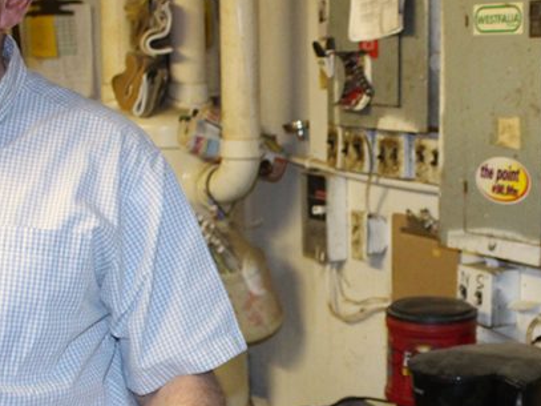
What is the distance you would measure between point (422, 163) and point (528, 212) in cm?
50

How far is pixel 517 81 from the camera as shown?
88.9 inches

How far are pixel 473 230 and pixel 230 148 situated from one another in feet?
3.10

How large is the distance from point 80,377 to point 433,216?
1.45m

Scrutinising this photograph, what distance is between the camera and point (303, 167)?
3.36 metres

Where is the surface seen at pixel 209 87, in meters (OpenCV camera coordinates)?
(-0.19, -0.36, 3.61)

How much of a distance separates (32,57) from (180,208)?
2.66 meters

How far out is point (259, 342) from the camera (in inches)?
142

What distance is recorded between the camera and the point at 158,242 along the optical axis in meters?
1.47

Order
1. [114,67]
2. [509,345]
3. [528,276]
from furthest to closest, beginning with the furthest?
[114,67], [528,276], [509,345]

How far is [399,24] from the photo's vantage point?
8.75 feet

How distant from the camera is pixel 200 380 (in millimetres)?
1473

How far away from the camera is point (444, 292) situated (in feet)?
8.99

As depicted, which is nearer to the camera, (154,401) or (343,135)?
(154,401)

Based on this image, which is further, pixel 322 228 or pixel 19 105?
pixel 322 228

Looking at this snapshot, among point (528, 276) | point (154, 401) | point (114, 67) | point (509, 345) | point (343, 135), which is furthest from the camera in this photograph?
point (114, 67)

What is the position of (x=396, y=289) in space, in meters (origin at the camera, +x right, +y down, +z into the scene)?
(0.33, 0.22, 2.94)

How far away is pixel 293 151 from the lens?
345 cm

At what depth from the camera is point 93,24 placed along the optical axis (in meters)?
4.09

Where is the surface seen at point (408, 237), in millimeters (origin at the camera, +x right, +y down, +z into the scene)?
(349, 87, 2867)

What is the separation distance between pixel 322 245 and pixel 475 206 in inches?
36.0

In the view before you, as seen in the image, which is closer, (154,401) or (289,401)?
(154,401)

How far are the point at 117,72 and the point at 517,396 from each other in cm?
204
